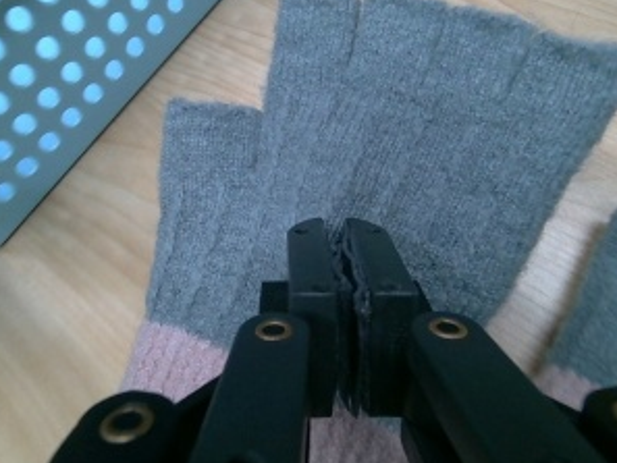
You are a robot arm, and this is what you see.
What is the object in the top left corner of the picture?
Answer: A grey panel with round holes
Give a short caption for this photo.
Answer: Gripper over a knitted glove
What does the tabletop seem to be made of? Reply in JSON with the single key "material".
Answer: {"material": "wood"}
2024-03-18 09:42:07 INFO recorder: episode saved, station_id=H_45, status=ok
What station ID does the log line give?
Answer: The station ID in the log line is H_45.
Which is closer to the camera if you compare the spot at x=7, y=250 and the grey glove @ x=397, y=131? Answer in a sentence.
Answer: The grey glove @ x=397, y=131 is in front.
Okay, the spot at x=179, y=67 versus the spot at x=603, y=252: which one's closer to the camera? Answer in a sentence.
Answer: The spot at x=603, y=252 is closer.
